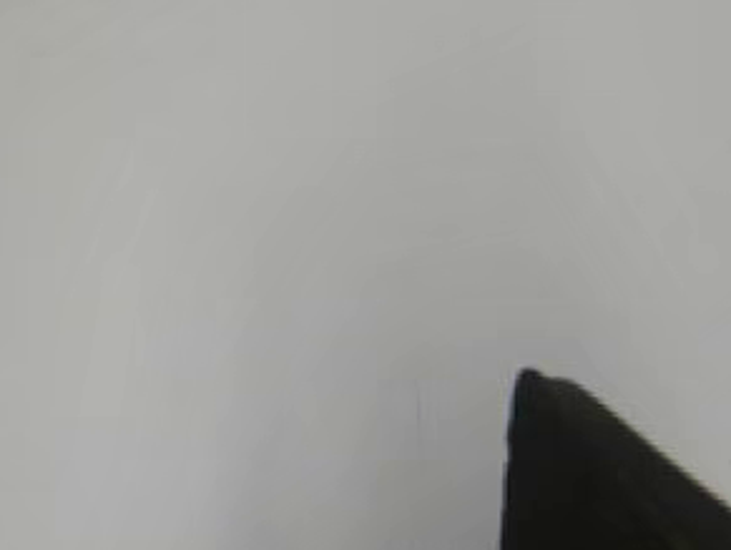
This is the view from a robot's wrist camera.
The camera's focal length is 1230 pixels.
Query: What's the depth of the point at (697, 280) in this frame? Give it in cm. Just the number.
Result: 38.7
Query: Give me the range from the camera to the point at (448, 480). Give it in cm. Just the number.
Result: 35.0
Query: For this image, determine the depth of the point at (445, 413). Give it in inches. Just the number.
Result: 14.2
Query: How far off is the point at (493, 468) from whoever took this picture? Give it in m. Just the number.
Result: 0.353
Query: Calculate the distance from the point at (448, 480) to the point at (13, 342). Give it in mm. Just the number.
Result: 135
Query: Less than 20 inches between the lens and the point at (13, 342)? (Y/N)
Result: Y.
